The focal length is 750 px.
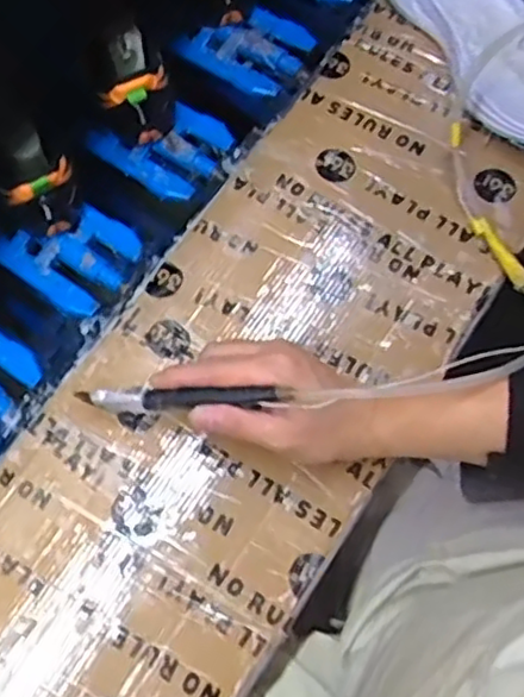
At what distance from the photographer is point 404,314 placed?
0.61 metres

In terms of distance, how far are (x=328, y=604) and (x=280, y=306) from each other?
27.1 centimetres

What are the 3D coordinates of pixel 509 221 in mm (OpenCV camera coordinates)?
(207, -109, 646)

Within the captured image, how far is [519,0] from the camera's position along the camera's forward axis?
0.70 meters

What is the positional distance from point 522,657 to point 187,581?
10.91 inches

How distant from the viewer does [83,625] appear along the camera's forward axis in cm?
53.1

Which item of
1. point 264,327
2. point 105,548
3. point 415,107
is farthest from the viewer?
point 415,107

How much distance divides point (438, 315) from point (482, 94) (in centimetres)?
20.2

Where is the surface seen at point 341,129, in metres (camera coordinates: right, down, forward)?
(0.072, -0.199, 0.667)

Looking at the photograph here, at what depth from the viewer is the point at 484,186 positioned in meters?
0.65

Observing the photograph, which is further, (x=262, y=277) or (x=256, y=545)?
(x=262, y=277)

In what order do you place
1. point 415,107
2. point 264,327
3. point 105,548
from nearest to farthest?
point 105,548 → point 264,327 → point 415,107

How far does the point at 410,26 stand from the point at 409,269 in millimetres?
258

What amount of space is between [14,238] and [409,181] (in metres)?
0.36

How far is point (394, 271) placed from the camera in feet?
2.05

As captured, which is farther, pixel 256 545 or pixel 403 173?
pixel 403 173

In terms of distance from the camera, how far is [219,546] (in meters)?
0.55

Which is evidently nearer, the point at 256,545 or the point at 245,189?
the point at 256,545

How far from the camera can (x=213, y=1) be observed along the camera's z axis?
724mm

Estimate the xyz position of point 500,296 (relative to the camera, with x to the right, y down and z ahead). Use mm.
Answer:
(189, -43, 618)

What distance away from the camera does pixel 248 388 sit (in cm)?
50.8

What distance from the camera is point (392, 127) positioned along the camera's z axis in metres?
0.67

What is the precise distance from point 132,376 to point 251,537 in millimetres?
147
